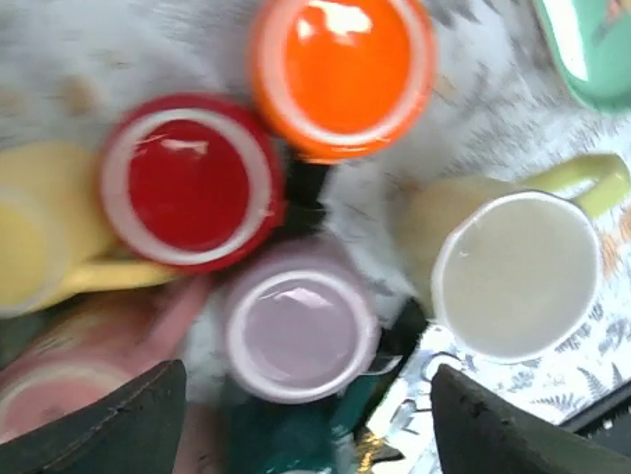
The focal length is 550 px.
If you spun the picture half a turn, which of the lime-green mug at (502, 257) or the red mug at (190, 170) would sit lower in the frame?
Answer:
the red mug
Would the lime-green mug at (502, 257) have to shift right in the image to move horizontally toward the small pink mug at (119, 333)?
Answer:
no
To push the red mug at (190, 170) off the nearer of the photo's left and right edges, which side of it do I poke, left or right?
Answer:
right
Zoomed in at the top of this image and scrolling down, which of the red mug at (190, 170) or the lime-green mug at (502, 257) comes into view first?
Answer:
the red mug
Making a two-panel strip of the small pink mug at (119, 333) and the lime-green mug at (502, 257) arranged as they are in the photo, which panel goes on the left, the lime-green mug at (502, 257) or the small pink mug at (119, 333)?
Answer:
the small pink mug
